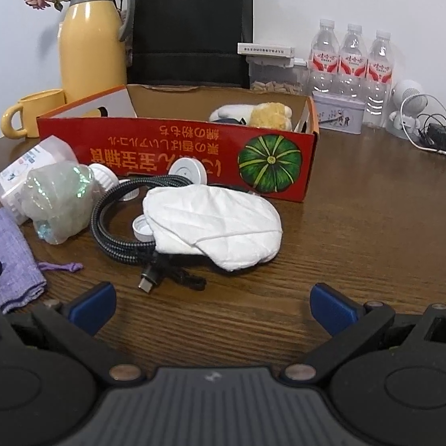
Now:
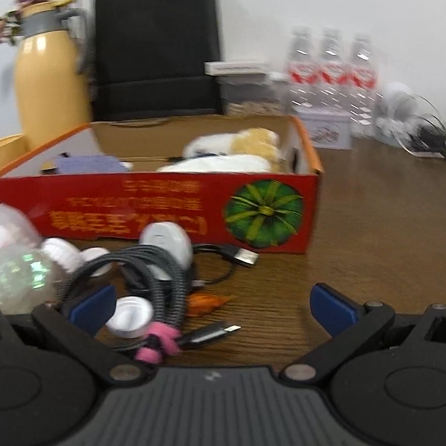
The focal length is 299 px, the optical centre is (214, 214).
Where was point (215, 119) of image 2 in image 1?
[239, 92]
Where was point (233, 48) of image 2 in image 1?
[262, 33]
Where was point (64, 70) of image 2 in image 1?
[107, 36]
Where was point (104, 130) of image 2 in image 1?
[139, 92]
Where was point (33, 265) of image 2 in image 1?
[80, 176]
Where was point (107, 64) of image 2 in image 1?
[146, 35]
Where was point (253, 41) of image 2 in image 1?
[282, 28]
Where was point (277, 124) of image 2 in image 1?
[292, 101]
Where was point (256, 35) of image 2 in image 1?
[284, 23]
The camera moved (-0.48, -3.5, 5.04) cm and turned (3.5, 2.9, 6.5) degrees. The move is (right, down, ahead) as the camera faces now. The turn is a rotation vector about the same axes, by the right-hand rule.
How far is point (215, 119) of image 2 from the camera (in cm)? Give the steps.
In image 1: (239, 92)
Lens distortion: too large to triangulate
Depth ~ 40.5 cm
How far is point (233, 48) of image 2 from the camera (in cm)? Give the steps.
In image 1: (262, 33)
Lens distortion: too large to triangulate
Depth ~ 55.2 cm
